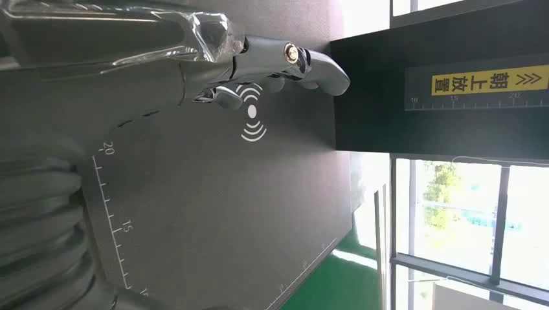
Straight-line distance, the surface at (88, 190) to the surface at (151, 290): 8.5 cm.
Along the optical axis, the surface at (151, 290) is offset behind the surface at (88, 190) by 3.3 cm.
